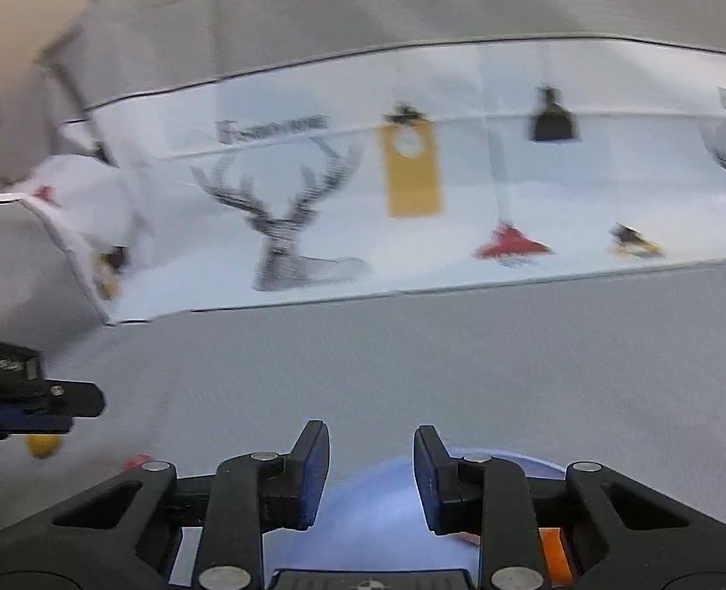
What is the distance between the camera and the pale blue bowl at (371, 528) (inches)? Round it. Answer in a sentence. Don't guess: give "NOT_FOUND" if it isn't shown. The depth at the pale blue bowl at (371, 528) is 10 inches.
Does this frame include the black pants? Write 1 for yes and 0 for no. 0
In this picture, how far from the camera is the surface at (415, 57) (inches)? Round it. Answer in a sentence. The surface at (415, 57) appears at a camera distance of 20 inches.
